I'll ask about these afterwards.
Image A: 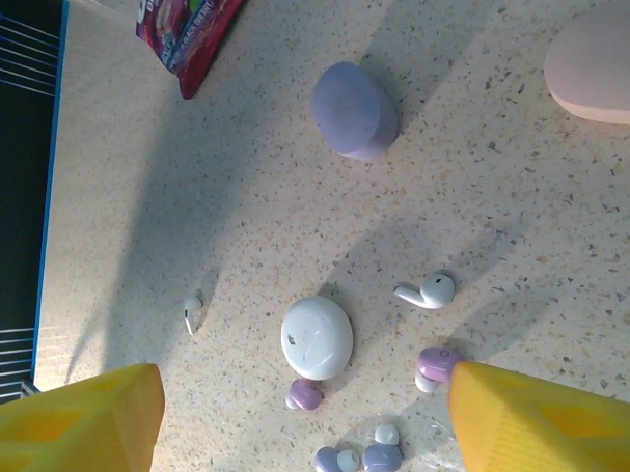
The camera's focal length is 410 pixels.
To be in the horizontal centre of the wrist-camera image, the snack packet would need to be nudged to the right.
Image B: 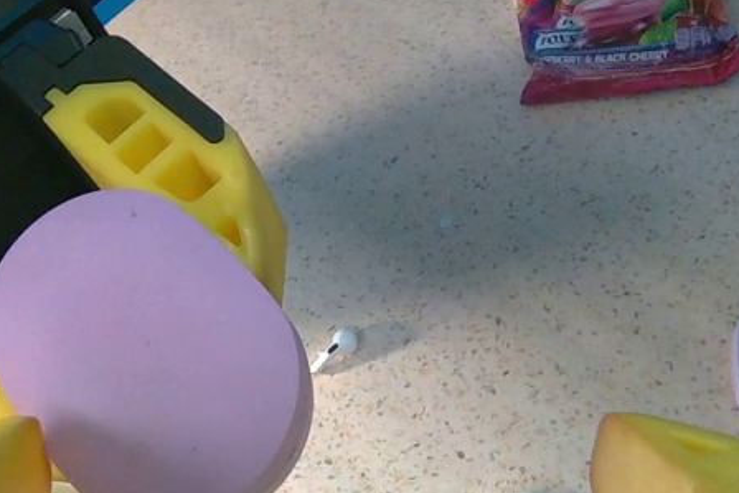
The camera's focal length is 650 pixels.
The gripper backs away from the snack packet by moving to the left.
